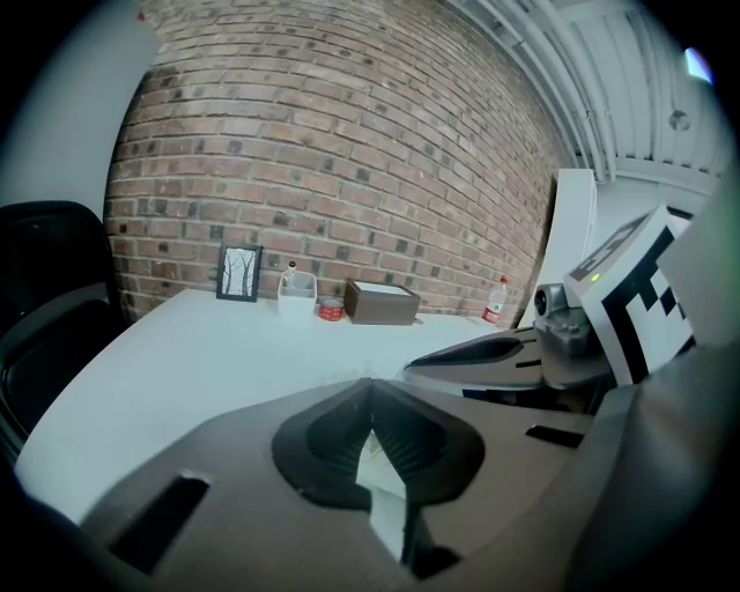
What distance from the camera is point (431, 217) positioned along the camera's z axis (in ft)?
1.869

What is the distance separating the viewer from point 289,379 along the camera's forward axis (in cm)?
23.9

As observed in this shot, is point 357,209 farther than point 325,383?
Yes

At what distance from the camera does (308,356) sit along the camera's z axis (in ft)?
0.984

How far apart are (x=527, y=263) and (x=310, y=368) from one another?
135.8cm

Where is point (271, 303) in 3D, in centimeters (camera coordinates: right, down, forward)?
(-27.4, 2.7, 44.7)

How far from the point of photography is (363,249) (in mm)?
528

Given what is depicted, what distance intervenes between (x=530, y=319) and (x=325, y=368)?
134.8cm

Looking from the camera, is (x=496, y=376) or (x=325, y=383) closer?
(x=496, y=376)

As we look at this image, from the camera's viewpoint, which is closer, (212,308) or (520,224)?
(212,308)

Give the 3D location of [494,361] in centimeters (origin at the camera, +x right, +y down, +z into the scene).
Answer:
(7.3, 4.0, 8.6)

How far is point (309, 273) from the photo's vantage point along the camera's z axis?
49.5cm

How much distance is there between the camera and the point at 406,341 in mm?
437

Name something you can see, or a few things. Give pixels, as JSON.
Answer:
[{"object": "white wet wipe", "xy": [377, 464]}]

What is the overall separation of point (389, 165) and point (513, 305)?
119.1cm

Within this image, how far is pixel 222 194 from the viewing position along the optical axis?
33.7 centimetres

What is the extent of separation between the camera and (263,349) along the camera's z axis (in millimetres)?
279

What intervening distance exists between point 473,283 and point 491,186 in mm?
459
